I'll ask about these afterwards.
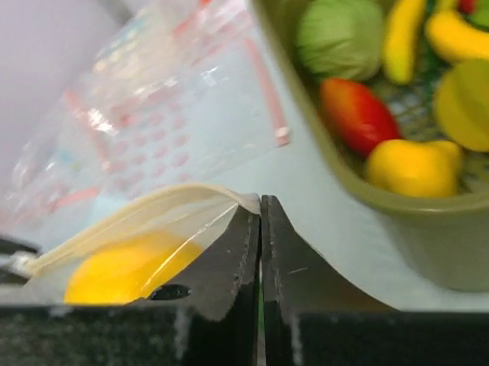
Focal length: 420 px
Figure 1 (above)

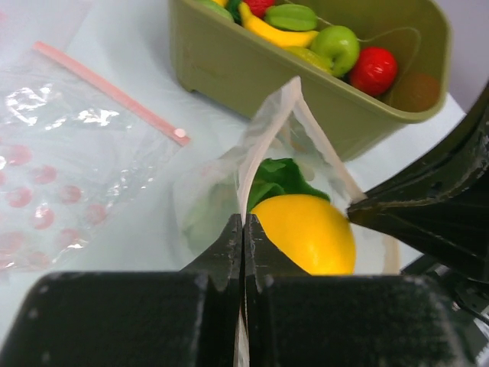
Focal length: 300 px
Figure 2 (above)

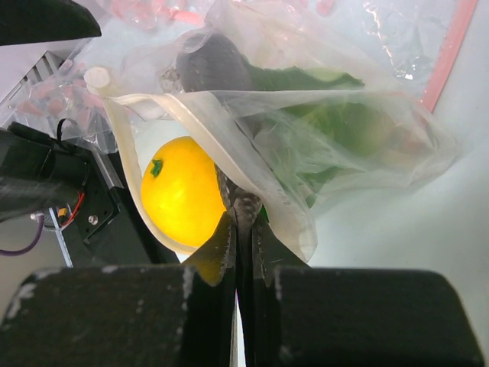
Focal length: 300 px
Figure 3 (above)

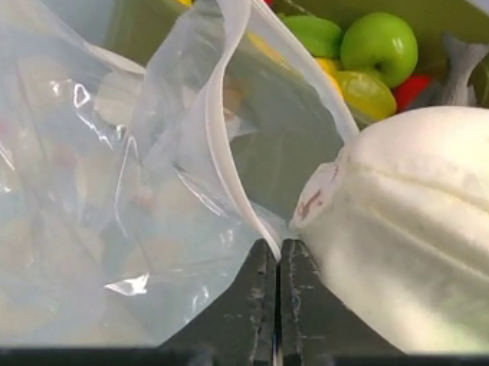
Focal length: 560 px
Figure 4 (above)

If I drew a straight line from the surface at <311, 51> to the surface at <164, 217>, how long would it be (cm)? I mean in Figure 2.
36.6 cm
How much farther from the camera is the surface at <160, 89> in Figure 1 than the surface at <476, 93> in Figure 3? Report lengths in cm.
58.8 cm
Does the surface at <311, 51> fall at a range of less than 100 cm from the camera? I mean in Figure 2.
yes
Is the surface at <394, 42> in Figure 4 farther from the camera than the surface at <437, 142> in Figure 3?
yes
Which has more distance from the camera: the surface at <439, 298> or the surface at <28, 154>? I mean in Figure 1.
the surface at <28, 154>
